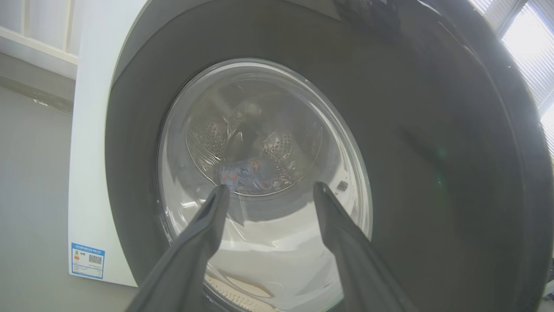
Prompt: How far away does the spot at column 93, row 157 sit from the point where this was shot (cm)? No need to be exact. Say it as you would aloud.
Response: Thirty-three centimetres

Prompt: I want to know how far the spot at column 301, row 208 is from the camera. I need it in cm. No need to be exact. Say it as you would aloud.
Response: Forty-five centimetres

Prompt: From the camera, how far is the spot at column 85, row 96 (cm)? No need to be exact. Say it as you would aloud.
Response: Twenty-eight centimetres

